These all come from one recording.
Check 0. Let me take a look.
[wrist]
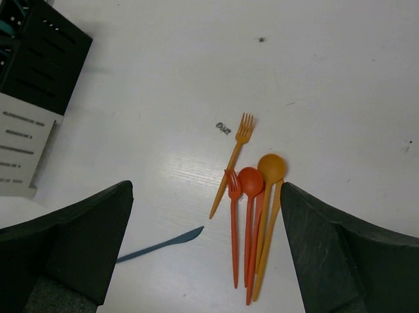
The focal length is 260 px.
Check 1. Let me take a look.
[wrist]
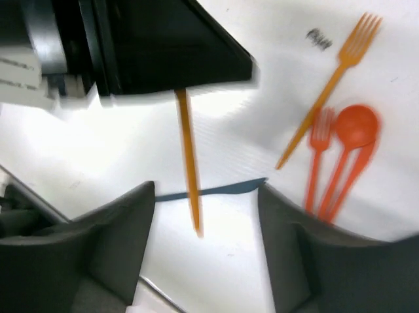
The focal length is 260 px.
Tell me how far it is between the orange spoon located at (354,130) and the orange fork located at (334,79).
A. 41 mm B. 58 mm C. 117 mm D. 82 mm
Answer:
B.
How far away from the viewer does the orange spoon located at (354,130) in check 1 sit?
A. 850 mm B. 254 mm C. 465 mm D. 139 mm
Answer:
B.
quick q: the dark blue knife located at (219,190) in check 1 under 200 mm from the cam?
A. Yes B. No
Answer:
B.
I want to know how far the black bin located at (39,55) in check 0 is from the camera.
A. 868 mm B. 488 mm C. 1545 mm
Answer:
B.
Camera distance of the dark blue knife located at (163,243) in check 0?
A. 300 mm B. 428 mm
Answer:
B.
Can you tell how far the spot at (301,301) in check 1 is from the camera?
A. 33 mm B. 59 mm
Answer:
B.
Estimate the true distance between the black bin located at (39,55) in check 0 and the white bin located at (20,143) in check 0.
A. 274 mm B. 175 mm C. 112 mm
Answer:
B.
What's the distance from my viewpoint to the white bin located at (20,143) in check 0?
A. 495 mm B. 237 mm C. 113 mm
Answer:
A.
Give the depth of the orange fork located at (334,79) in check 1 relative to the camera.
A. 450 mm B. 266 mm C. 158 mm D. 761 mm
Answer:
B.
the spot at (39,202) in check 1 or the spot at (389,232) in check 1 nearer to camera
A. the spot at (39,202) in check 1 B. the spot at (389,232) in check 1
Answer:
B.
